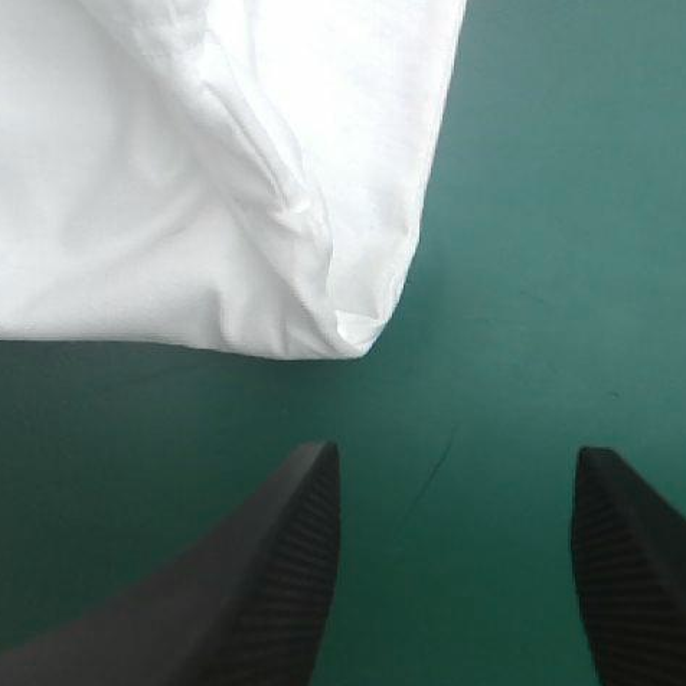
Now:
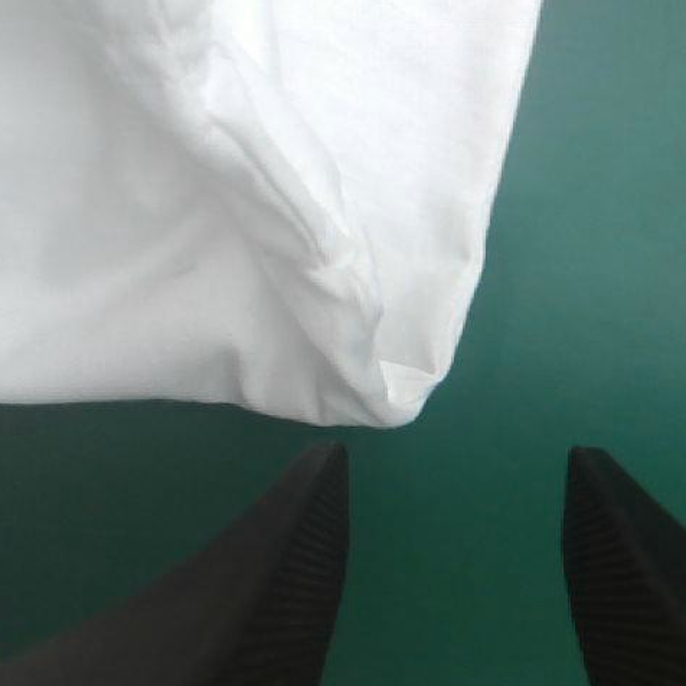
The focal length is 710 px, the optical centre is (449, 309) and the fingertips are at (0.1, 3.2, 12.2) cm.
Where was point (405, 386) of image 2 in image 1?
[355, 329]
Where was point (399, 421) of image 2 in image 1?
[351, 354]
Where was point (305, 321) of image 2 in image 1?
[271, 256]
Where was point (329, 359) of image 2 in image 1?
[291, 287]
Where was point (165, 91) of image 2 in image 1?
[172, 59]
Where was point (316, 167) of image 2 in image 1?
[282, 138]
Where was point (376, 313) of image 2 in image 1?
[328, 248]
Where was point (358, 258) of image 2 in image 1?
[313, 205]
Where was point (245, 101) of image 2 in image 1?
[230, 75]
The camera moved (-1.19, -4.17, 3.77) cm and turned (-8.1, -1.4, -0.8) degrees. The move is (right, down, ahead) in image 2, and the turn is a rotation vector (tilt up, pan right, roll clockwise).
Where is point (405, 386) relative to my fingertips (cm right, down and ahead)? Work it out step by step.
Match in image 1: (355, 329)
Lens distortion: small
With the camera's turn undone = (355, 329) rotated by (8.1, 1.4, 0.8) degrees = (373, 227)
Disparity in y = 227 - 386 = -159 px
Pixels from centre = 227 - 309 = -82 px
Depth = (focal length × move down - pixels from centre × move ahead) / disparity = (710 × (-4.17) - (-82) × 3.77) / (-159) = (-2960.7 - (-309.14)) / (-159) = -2651.56 / (-159) = 16.7 cm
Right of the camera = (x - centre x) × depth / focal length = (405 - 449) × 16.7 / 710 = -1.0 cm
Down from the camera = (y - centre y) × depth / focal length = (386 - 309) × 16.7 / 710 = 1.8 cm
From the fingertips = (right, down, depth) - fingertips = (-1.0, 1.8, 16.7) - (0.1, 3.2, 12.2) = (-1.1, -1.4, 4.5) cm
If I closed now, would that point be between the fingertips? no
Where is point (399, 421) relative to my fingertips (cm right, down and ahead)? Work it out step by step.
Match in image 1: (351, 354)
Lens distortion: small
With the camera's turn undone = (351, 354) rotated by (8.1, 1.4, 0.8) degrees = (369, 252)
Disparity in y = 252 - 421 = -169 px
Pixels from centre = 252 - 309 = -57 px
Depth = (focal length × move down - pixels from centre × move ahead) / disparity = (710 × (-4.17) - (-57) × 3.77) / (-169) = (-2960.7 - (-214.89)) / (-169) = -2745.81 / (-169) = 16.2 cm
Right of the camera = (x - centre x) × depth / focal length = (399 - 449) × 16.2 / 710 = -1.1 cm
Down from the camera = (y - centre y) × depth / focal length = (421 - 309) × 16.2 / 710 = 2.6 cm
From the fingertips = (right, down, depth) - fingertips = (-1.1, 2.6, 16.2) - (0.1, 3.2, 12.2) = (-1.2, -0.6, 4.0) cm
If I closed now, would that point be between the fingertips? no
